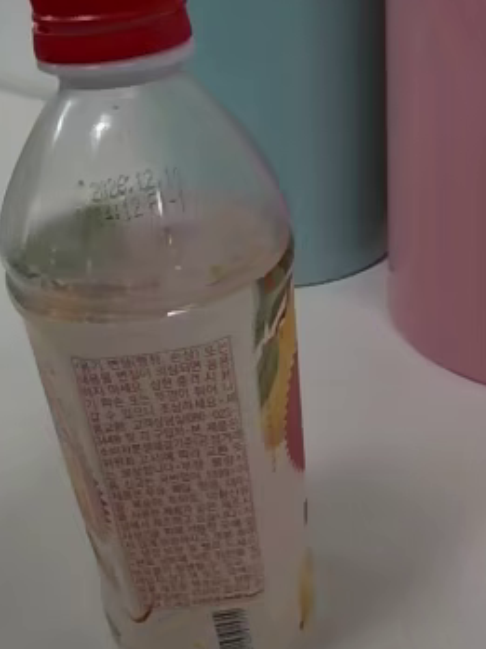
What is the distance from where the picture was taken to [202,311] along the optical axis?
152 mm

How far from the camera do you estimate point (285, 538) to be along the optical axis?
0.672 ft

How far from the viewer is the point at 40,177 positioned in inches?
5.82

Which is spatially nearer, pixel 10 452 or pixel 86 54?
pixel 86 54

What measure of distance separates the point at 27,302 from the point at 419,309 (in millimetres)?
240

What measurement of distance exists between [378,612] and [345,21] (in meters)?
0.263

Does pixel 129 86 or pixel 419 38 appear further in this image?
pixel 419 38

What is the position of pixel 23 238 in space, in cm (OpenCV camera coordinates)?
(-4.5, -1.8, 15.1)

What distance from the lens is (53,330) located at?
0.154 meters

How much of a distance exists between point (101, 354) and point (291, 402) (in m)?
0.057

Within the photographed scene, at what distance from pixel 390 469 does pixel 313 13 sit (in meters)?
0.213

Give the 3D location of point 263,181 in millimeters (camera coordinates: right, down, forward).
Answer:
(4, -32, 161)

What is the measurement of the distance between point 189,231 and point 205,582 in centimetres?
10.1

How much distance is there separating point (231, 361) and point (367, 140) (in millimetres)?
264

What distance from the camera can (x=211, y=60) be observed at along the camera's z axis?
0.364 meters

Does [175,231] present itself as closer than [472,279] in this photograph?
Yes

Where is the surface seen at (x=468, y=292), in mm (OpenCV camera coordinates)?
(100, -14, 325)

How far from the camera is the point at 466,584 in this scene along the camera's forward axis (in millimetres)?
253

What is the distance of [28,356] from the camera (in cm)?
39.5

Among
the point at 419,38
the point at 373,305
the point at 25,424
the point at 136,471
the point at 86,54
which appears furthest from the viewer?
the point at 373,305

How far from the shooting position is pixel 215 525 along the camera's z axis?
18.6 cm

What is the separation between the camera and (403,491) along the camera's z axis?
0.956 feet

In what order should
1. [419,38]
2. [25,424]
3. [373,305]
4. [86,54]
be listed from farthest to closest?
[373,305] → [25,424] → [419,38] → [86,54]
